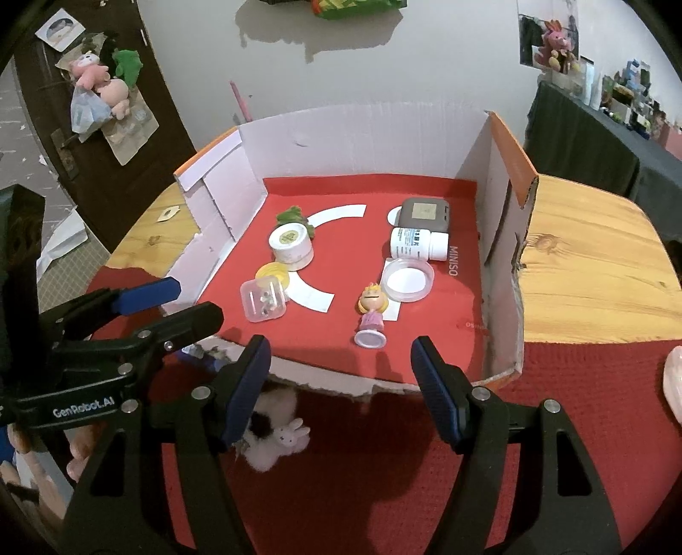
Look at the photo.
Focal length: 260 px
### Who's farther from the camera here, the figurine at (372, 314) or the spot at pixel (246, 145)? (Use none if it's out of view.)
the spot at pixel (246, 145)

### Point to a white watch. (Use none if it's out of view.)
none

